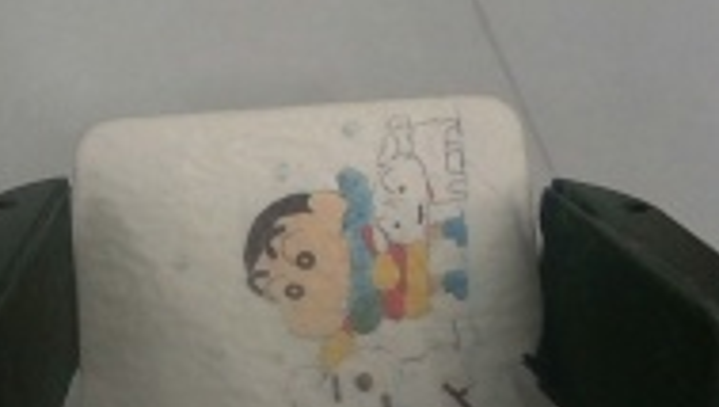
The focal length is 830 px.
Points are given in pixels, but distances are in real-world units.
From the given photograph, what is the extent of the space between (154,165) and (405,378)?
1.36 inches

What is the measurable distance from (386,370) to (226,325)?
0.02 m

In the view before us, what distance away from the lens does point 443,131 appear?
90 mm

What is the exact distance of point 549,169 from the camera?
14.9 centimetres

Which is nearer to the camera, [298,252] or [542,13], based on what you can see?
[298,252]

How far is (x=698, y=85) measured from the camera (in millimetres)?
159

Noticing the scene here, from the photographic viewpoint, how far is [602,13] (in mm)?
160

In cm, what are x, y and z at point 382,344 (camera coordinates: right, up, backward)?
(0.2, -1.4, -8.7)

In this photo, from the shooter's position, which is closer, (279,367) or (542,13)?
(279,367)

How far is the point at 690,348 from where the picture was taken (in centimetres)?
7.2

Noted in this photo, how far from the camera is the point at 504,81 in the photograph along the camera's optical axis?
0.501 ft

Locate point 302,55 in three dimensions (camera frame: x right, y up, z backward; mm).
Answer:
(-11, 27, -148)

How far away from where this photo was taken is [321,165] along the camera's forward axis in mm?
88

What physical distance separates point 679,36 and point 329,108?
0.10 m

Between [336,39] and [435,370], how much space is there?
0.08m

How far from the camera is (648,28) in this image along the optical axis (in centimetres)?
16.1

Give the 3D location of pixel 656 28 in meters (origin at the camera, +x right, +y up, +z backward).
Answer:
(0.054, 0.032, -0.161)

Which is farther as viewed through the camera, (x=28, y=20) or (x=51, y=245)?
(x=28, y=20)

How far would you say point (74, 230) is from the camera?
8.9 cm

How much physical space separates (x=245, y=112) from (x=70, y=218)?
23 millimetres
